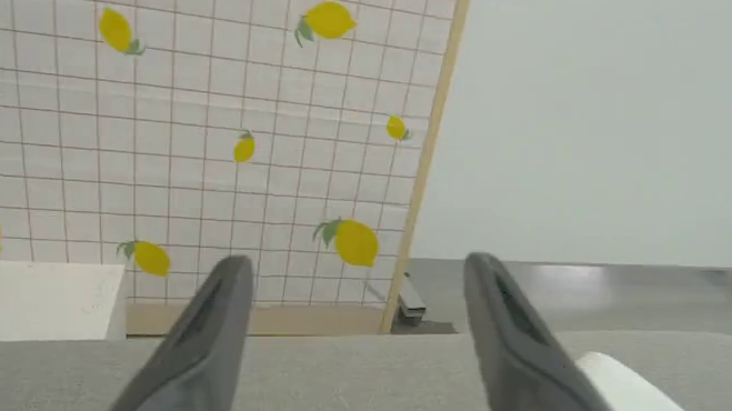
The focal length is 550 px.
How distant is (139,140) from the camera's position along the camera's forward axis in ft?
2.538

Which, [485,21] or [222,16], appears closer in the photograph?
[222,16]

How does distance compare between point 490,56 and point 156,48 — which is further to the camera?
point 490,56

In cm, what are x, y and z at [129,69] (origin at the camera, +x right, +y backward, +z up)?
(-32.3, -73.3, 18.6)

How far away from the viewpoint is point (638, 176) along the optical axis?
1.258 m

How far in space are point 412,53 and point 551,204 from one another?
1.877ft

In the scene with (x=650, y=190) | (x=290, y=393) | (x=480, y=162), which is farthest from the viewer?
(x=650, y=190)

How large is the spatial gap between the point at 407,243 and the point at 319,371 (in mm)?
599

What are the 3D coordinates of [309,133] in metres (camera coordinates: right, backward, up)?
(-0.088, -0.837, 0.110)

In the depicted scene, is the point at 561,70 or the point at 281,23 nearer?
the point at 281,23

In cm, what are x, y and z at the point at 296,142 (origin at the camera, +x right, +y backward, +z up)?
(-10.9, -83.7, 9.7)

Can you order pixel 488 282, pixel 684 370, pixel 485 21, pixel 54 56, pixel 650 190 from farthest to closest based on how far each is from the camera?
1. pixel 650 190
2. pixel 485 21
3. pixel 54 56
4. pixel 684 370
5. pixel 488 282

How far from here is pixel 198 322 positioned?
0.291ft

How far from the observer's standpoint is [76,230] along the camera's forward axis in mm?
803

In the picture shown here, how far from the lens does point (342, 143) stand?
0.857 metres

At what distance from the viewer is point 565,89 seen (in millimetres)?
1117

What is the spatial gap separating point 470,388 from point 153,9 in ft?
2.024

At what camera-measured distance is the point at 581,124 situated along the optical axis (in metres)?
1.161

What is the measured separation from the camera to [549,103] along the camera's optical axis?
1120 mm

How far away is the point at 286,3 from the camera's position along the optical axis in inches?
29.73

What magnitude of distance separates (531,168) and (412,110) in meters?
0.419

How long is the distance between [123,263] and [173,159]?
196 millimetres

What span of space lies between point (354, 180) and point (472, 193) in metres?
0.364
